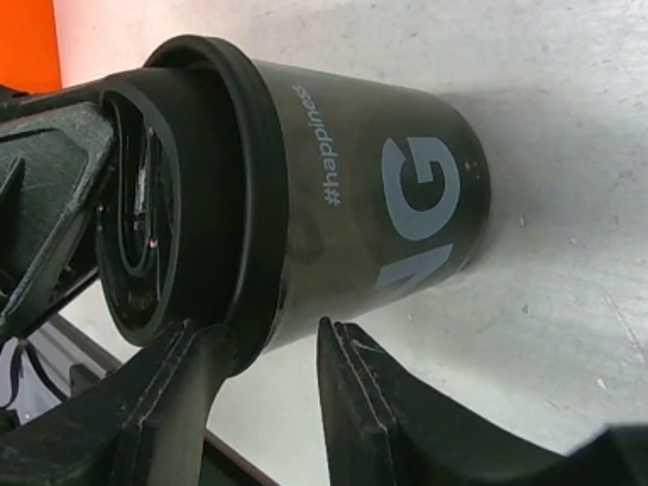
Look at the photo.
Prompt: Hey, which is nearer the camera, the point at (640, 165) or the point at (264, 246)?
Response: Going with the point at (264, 246).

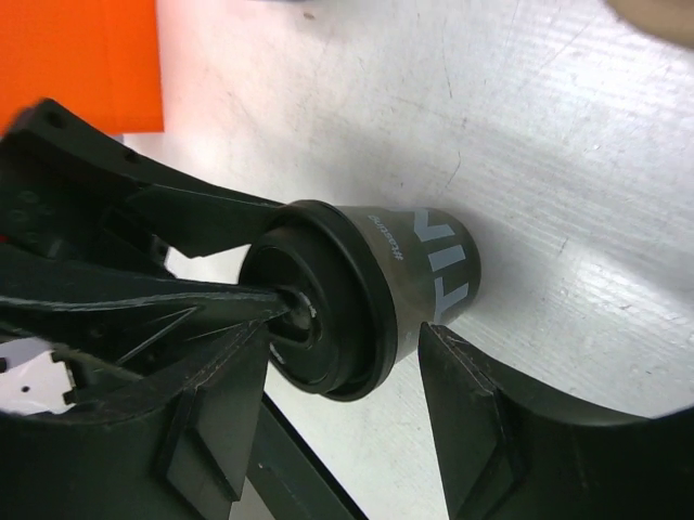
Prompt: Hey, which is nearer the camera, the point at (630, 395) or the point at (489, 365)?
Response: Going with the point at (489, 365).

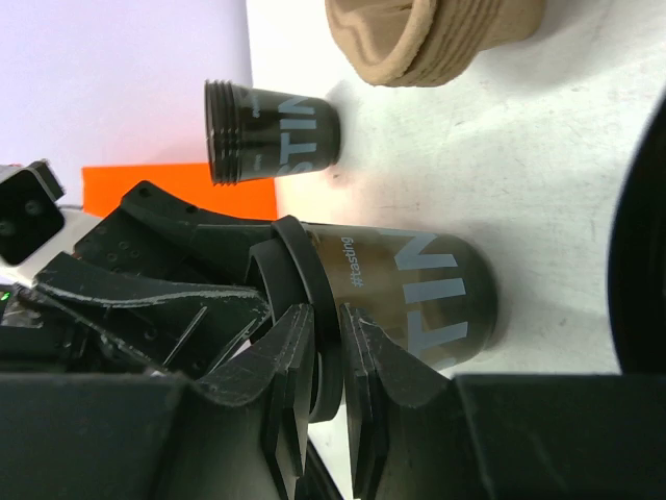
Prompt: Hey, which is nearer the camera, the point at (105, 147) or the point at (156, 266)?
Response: Going with the point at (156, 266).

